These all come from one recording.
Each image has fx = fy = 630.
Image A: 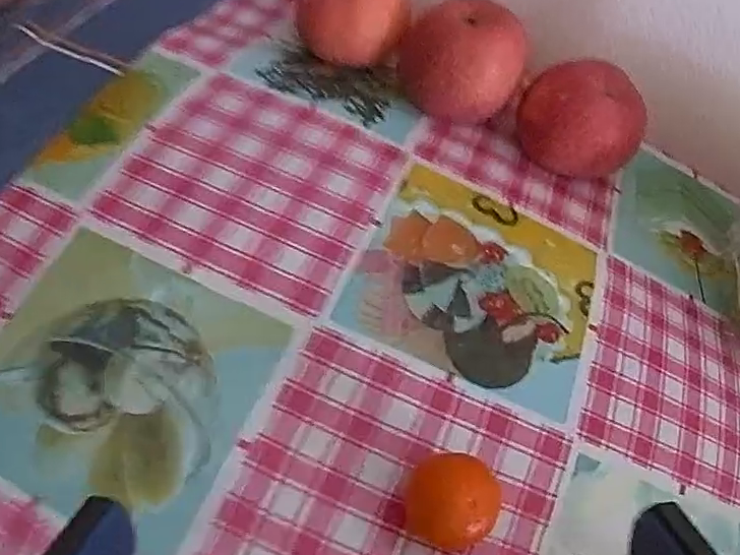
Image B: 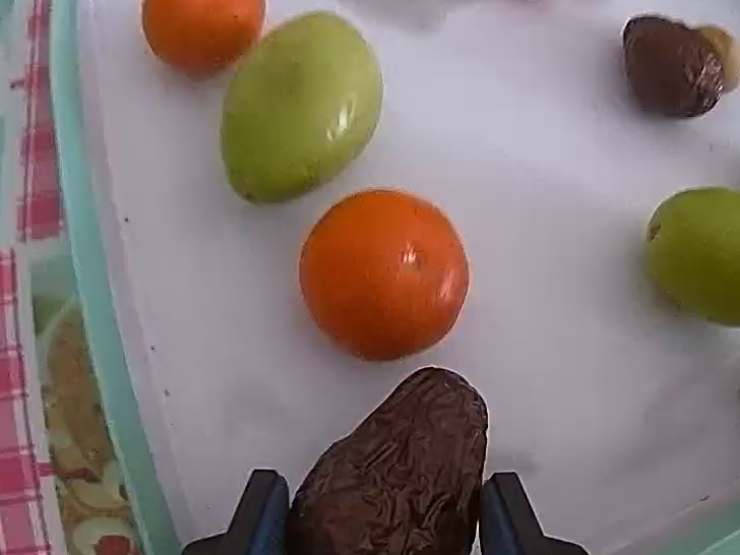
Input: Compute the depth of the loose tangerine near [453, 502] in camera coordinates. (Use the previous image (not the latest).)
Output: 0.208 m
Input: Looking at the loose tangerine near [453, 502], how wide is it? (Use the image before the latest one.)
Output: 0.036 m
